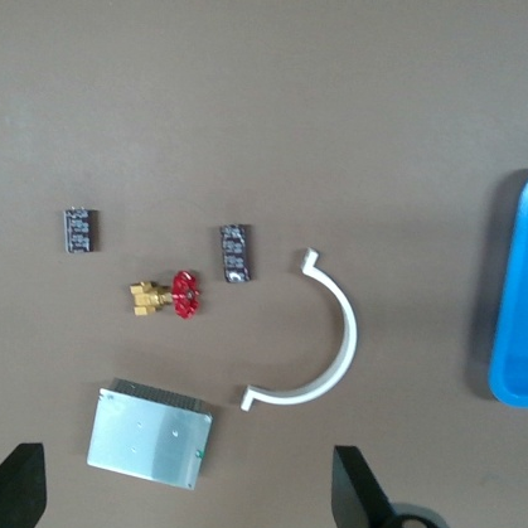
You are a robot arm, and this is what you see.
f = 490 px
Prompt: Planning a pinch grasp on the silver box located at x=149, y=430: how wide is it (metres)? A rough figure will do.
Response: It measures about 0.13 metres.

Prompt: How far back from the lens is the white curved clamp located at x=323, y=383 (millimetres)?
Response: The camera is 552 millimetres from the white curved clamp located at x=323, y=383.

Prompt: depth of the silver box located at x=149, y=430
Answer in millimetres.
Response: About 555 millimetres.

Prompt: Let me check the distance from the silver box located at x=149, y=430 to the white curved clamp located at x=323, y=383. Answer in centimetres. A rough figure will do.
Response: Around 20 centimetres, point to point.

